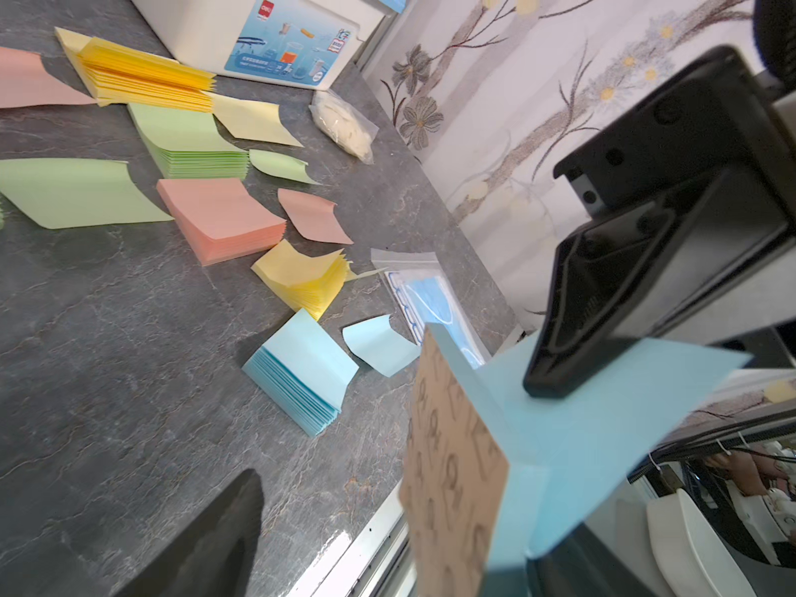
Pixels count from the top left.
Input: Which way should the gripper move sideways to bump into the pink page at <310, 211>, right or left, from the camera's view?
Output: left
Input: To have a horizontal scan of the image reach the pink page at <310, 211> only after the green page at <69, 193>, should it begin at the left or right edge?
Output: left
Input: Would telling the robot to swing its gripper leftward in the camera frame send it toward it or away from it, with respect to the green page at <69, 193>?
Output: toward it
